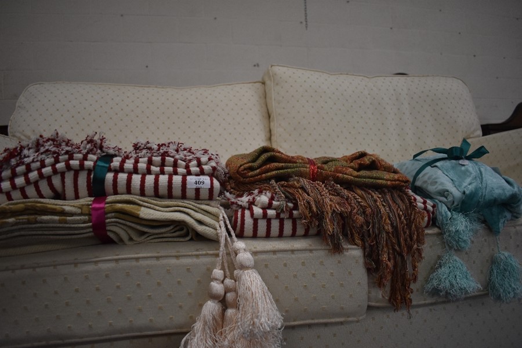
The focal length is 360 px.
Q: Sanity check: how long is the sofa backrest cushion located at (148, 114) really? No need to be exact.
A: 747 mm.
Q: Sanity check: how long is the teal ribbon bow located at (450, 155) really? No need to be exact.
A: 193 mm.
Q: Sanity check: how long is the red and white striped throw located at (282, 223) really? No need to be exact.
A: 392 mm.
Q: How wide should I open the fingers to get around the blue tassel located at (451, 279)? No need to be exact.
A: 107 mm.
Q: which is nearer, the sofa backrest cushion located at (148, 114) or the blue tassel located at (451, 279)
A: The blue tassel.
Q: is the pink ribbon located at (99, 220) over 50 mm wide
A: Nope.
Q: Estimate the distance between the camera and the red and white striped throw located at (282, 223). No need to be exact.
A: 712 mm.
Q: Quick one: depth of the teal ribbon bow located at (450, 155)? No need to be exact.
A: 891 mm.
